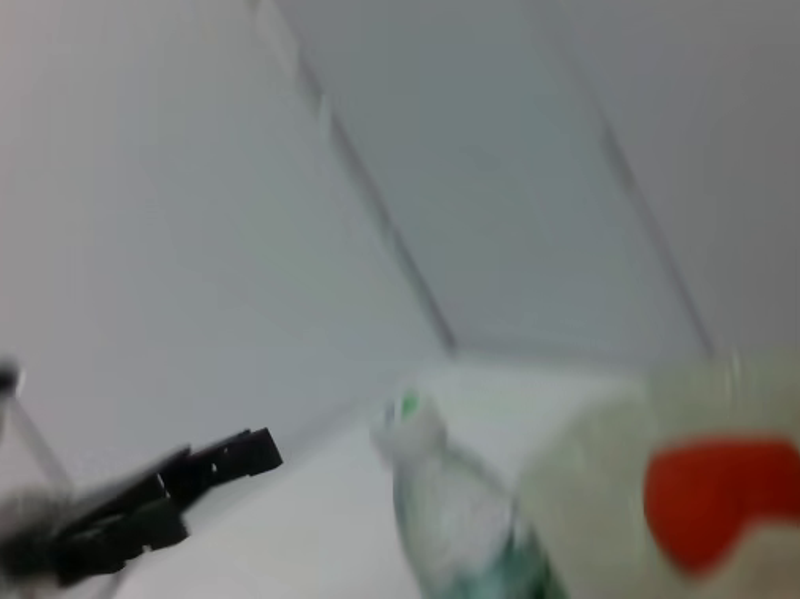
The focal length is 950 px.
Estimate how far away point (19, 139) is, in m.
0.855
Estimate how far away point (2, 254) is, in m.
0.847
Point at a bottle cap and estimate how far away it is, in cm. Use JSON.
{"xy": [411, 429], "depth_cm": 44.1}
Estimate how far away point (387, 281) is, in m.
1.012
